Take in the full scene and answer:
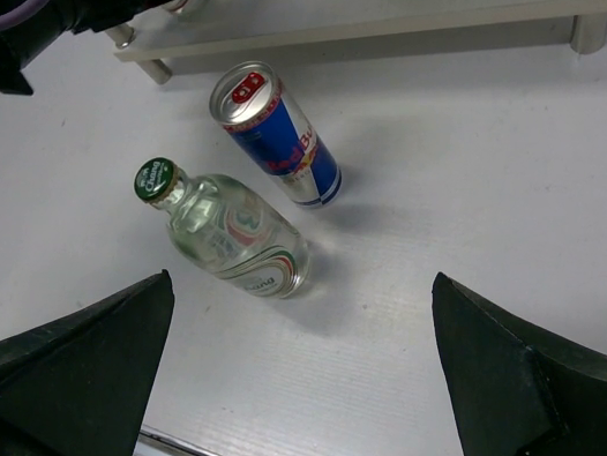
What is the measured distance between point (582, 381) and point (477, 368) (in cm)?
4.1

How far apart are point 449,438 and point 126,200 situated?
0.403m

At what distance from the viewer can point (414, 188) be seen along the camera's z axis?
373 millimetres

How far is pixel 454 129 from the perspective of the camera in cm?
37.9

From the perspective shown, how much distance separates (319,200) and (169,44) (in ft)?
0.809

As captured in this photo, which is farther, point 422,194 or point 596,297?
point 422,194

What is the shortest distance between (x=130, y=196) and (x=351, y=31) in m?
0.295

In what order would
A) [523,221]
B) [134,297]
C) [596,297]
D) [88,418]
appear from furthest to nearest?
[523,221] > [596,297] > [134,297] > [88,418]

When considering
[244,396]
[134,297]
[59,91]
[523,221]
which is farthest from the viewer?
[59,91]

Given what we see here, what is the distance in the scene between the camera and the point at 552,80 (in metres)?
0.360

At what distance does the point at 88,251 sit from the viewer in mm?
506

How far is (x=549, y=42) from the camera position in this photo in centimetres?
37.3

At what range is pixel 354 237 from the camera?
1.242 feet

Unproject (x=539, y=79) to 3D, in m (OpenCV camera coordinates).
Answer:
(0.193, -0.122, 0.364)

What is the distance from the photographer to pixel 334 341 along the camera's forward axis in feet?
1.152

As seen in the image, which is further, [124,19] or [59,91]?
[59,91]

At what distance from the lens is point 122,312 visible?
11.4 cm

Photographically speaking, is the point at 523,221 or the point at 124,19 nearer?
the point at 523,221

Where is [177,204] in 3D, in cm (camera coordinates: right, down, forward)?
(-7.3, -1.3, 26.3)

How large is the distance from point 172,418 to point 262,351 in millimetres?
98

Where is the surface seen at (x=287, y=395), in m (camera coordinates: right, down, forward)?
(-0.012, 0.129, 0.349)

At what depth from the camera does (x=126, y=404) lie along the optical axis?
4.56 inches

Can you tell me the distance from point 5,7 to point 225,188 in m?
0.180
